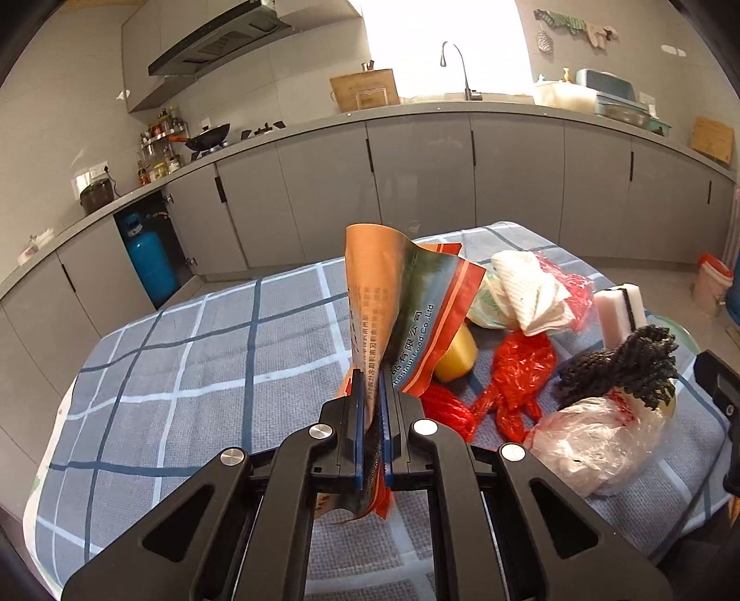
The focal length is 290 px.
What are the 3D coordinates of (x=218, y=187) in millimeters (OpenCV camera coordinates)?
(-791, -617, 1284)

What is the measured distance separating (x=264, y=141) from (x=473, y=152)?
3.033 feet

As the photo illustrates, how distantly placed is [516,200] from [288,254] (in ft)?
3.790

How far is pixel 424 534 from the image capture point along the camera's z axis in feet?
0.445

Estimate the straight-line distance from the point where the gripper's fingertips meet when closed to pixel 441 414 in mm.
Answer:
87

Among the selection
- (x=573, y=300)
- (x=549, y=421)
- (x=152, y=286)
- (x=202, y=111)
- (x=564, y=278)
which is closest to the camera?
(x=549, y=421)

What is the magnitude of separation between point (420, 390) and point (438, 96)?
1726mm

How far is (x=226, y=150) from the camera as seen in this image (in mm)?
1155

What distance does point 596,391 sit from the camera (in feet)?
0.526

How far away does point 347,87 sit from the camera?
124.3 cm

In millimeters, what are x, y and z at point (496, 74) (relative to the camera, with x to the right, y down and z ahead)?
(739, -1308, 1110)

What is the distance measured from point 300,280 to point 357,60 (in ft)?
5.271

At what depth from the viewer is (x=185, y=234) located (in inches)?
59.46

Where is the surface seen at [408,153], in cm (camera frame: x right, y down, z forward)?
(17.0, -61.4, 105.1)

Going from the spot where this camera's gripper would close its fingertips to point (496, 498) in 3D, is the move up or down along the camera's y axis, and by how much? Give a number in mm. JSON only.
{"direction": "down", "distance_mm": 18}

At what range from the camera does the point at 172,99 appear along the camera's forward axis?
4.751 ft

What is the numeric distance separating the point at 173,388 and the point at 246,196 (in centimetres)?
127.1

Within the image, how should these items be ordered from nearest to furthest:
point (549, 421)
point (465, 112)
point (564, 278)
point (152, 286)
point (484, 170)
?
point (549, 421), point (564, 278), point (465, 112), point (484, 170), point (152, 286)

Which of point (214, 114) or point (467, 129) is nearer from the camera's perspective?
point (467, 129)

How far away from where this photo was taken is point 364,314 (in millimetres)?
110

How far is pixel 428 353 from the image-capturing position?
0.404ft

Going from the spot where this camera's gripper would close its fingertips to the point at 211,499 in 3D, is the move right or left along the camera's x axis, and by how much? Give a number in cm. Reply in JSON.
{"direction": "left", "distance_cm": 3.7}

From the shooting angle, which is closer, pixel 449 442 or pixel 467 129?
pixel 449 442

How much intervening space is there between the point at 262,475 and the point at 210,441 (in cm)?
21.0

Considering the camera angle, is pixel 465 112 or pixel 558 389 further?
pixel 465 112

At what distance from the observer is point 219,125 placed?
5.169ft

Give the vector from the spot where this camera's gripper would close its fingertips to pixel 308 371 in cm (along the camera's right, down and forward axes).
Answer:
(-5.9, 3.4, 14.8)
